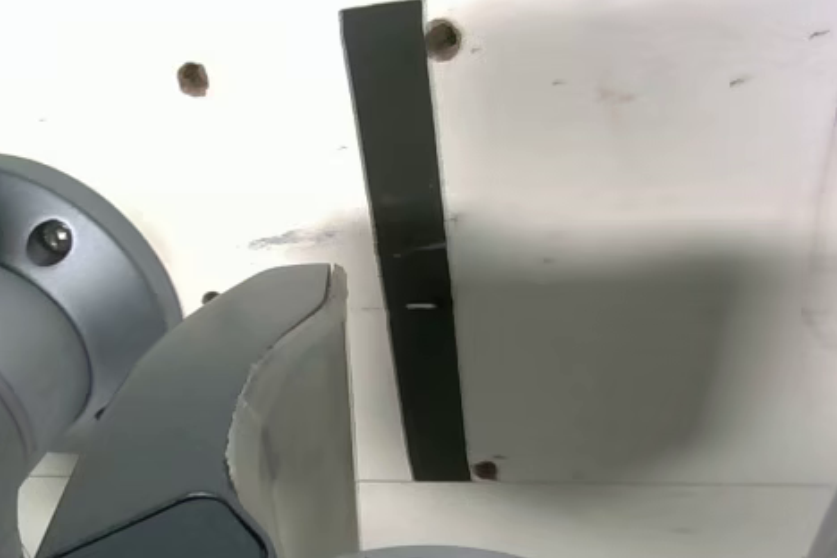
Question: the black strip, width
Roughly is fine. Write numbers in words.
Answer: two centimetres

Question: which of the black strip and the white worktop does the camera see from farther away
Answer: the black strip

